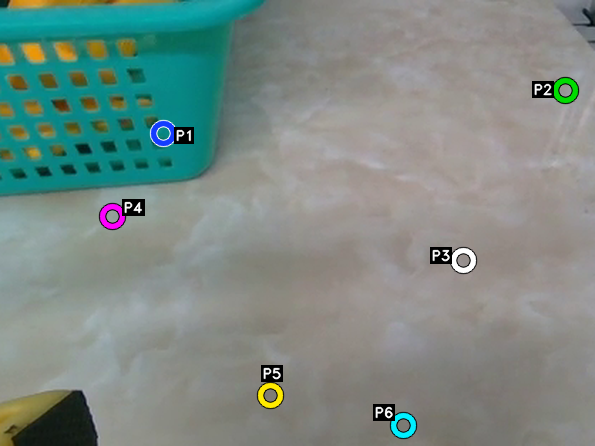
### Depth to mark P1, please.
About 250 mm

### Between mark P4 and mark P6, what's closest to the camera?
Mark P6

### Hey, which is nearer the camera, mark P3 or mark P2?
Mark P3

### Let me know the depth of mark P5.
About 206 mm

